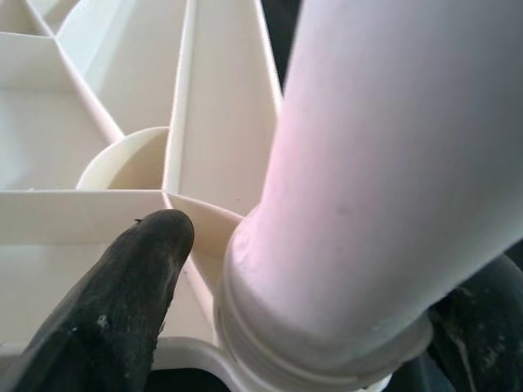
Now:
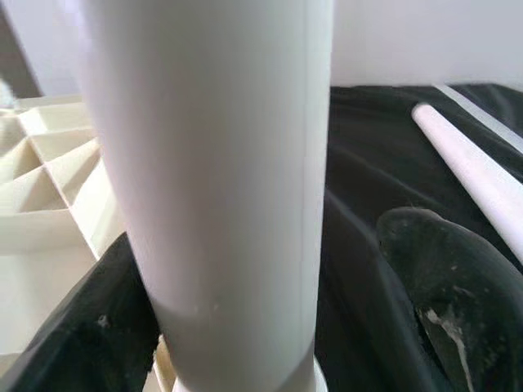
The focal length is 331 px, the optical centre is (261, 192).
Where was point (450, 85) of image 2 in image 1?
out of view
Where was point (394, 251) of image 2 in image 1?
on the gripper
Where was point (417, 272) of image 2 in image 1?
on the gripper
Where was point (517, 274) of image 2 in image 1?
on the gripper
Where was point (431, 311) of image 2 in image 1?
on the gripper
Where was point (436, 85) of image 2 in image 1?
out of view
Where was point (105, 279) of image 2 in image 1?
on the gripper
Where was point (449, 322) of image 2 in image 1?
on the gripper
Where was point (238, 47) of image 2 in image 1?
out of view
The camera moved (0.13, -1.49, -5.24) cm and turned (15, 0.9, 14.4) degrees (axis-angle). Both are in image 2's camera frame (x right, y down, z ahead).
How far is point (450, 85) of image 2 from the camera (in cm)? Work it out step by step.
Same point in image 1: out of view, so can't triangulate
Depth ≈ 46.1 cm
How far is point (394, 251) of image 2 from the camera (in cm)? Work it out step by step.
Same point in image 1: it moves with the camera, so can't triangulate
Depth ≈ 8.1 cm
